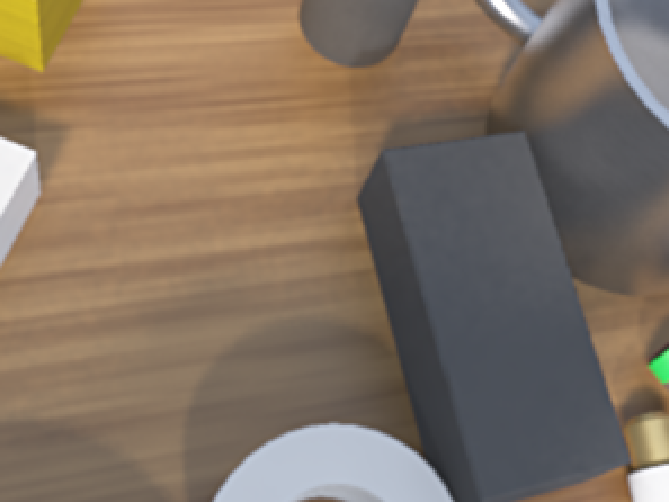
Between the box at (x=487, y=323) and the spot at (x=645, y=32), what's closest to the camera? the box at (x=487, y=323)
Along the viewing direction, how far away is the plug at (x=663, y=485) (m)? about 0.26 m
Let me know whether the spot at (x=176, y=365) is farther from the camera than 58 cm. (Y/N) N
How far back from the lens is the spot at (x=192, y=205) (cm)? about 28 cm
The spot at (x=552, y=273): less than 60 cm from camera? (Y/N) Y
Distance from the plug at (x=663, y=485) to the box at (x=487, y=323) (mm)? about 62 mm
